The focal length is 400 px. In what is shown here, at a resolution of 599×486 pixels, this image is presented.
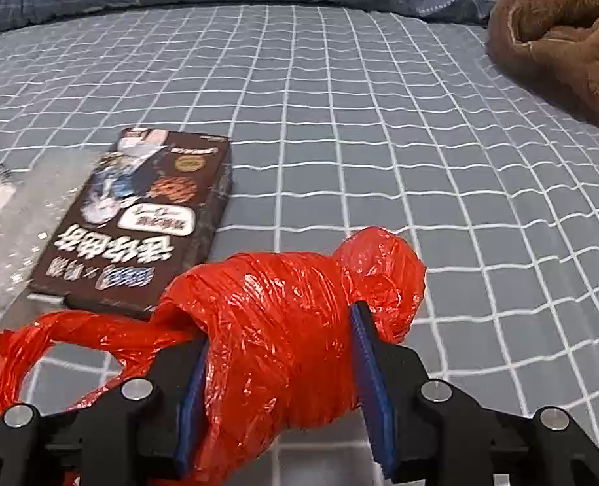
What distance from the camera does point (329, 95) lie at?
1.426 ft

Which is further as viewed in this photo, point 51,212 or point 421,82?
point 421,82

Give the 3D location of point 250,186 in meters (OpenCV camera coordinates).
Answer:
(-0.039, -0.044, 0.316)

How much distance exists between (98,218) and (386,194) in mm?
212

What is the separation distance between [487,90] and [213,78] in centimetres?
35.7

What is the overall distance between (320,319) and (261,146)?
27.3 cm

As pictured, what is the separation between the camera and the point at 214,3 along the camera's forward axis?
0.694 m

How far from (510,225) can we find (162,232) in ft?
0.850

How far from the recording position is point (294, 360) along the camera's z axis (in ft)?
0.328

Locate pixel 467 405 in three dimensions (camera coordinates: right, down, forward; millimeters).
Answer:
(33, 32, 70)

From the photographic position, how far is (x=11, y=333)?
8.3cm

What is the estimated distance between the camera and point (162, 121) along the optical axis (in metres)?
0.386

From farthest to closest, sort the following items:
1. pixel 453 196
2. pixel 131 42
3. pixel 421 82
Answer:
pixel 131 42
pixel 421 82
pixel 453 196

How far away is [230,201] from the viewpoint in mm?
302

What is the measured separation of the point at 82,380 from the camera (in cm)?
20.0

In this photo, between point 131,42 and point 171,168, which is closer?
point 171,168

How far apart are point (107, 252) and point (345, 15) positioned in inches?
25.78

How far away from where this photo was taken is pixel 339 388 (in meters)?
0.110

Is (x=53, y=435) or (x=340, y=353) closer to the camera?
(x=53, y=435)

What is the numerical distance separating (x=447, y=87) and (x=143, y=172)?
0.393 meters

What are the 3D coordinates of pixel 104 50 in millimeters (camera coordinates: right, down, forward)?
(-317, -308, 545)

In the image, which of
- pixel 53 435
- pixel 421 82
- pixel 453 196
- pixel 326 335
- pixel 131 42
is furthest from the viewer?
pixel 131 42

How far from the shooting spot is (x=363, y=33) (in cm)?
59.7
